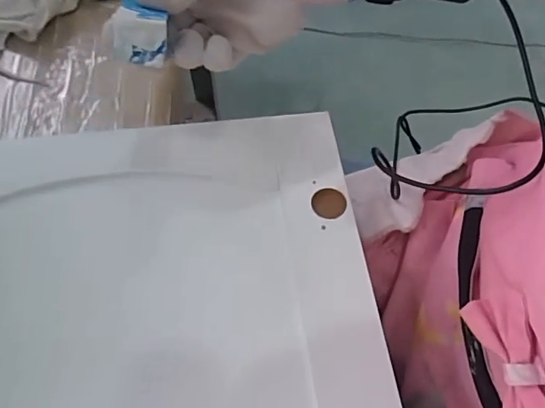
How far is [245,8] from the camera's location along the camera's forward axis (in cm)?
29.9

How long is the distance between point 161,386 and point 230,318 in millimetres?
57

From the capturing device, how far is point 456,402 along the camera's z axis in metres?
0.335

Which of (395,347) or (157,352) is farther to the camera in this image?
(395,347)

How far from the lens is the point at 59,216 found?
13.70 inches

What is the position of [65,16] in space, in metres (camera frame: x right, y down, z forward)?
(-0.188, -0.173, 0.451)

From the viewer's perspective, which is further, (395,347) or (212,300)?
(395,347)

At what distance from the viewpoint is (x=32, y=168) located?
35.3 cm

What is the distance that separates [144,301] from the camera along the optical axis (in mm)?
334

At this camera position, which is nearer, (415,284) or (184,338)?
(184,338)

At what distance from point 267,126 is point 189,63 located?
9.0 centimetres

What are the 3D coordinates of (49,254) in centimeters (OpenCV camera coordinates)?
(-15.0, 3.4, 34.1)

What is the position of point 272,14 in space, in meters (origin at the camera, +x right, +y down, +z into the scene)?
(0.001, -0.121, 0.300)

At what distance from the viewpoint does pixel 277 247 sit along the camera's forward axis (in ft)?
1.115

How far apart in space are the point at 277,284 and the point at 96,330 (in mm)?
121

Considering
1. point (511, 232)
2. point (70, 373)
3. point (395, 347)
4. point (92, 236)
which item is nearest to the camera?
point (511, 232)

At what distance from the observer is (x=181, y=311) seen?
33.0 centimetres

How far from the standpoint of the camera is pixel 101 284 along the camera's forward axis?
33.8cm

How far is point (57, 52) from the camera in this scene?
1.427ft

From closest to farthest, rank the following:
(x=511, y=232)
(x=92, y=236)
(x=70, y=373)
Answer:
(x=511, y=232) < (x=70, y=373) < (x=92, y=236)

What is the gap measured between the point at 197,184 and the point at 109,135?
77 millimetres

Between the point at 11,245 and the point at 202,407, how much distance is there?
168 millimetres

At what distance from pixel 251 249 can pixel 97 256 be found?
0.347ft
